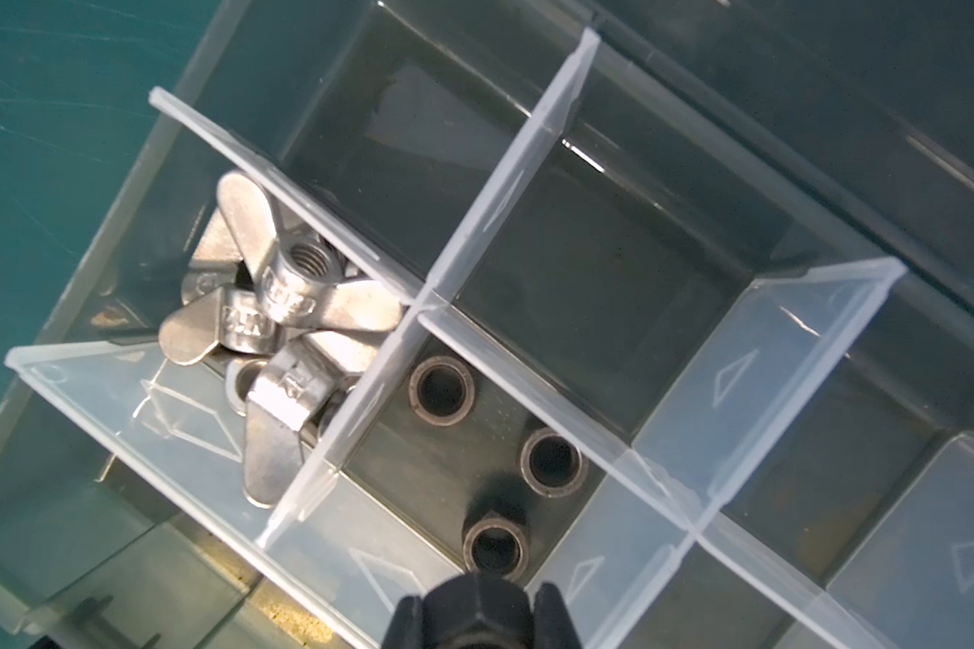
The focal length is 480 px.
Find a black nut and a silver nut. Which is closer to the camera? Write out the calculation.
Black nut: at (479, 618), depth: about 8.1 cm
Silver nut: at (555, 466), depth: about 15.1 cm
Depths: 8.1 < 15.1
Answer: black nut
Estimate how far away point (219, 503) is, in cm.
11.2
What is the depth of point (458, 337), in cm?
10.4
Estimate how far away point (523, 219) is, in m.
0.148
